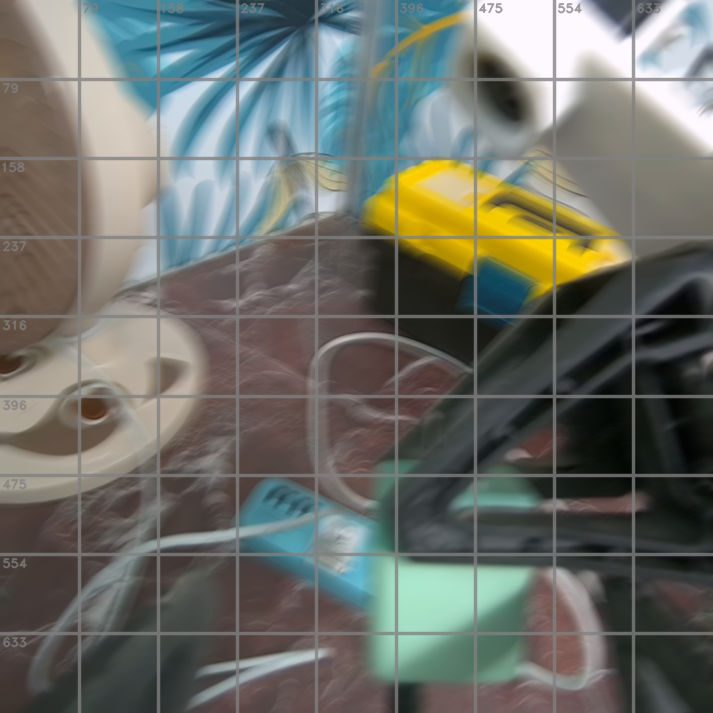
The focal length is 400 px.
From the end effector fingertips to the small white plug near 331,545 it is 242 mm.
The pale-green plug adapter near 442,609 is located 11 mm from the end effector's fingertips.
